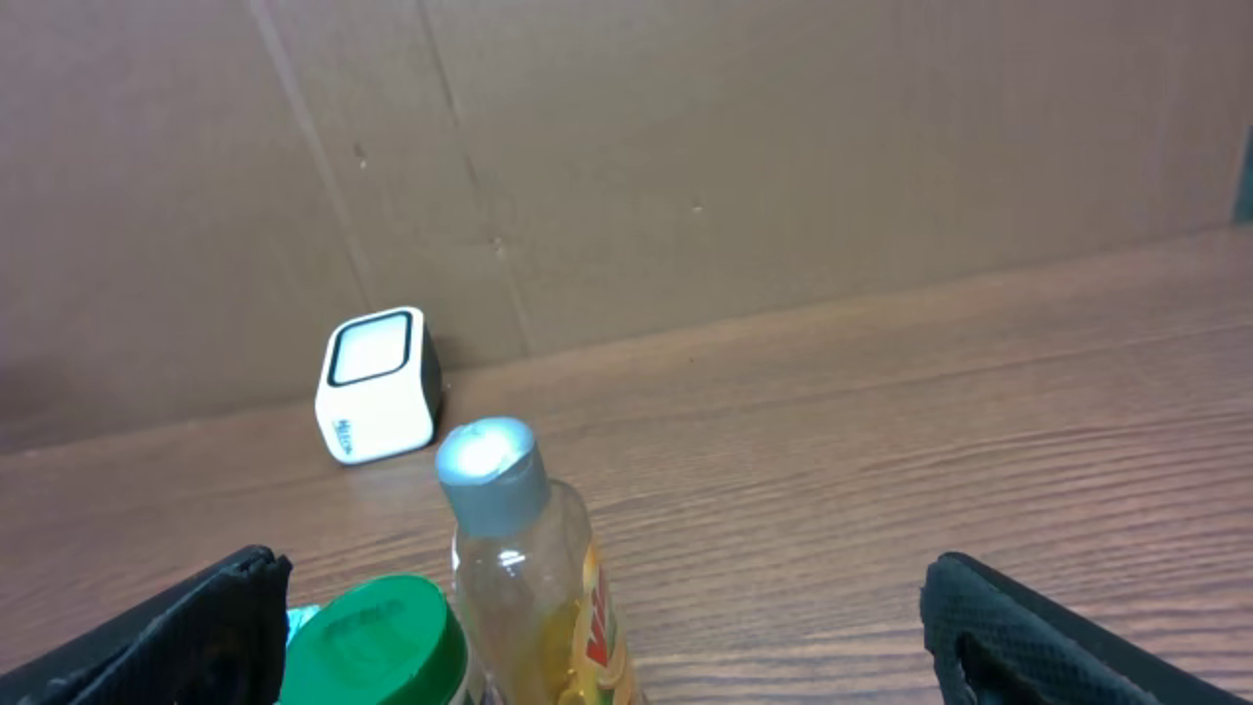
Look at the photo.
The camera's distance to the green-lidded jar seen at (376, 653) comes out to 23.3 cm.
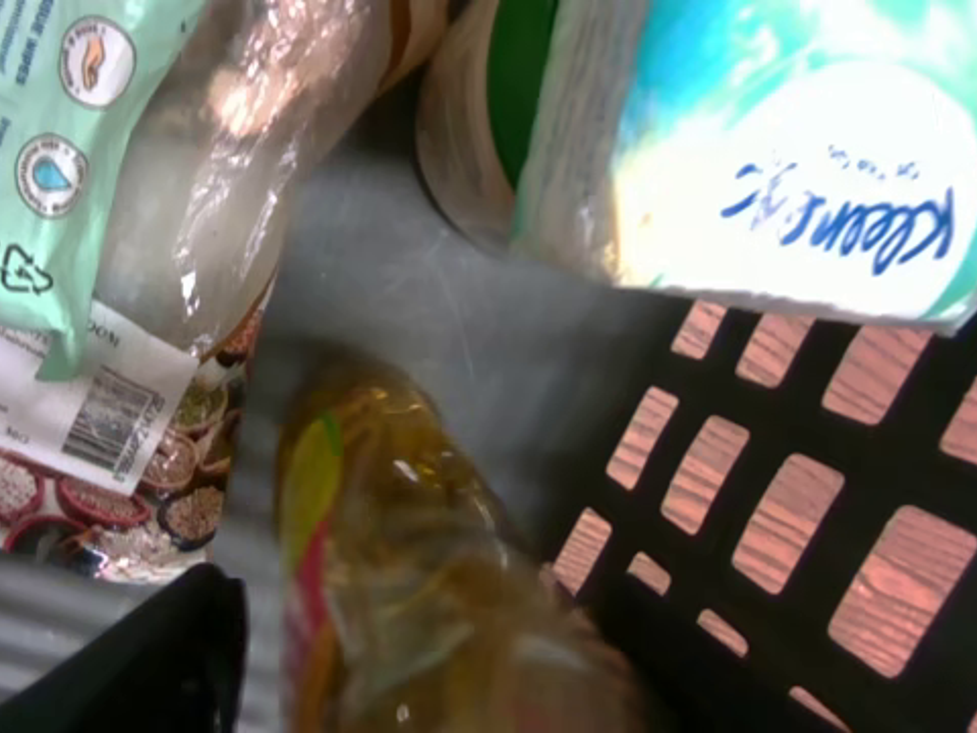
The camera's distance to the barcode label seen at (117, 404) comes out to 13.9 cm.
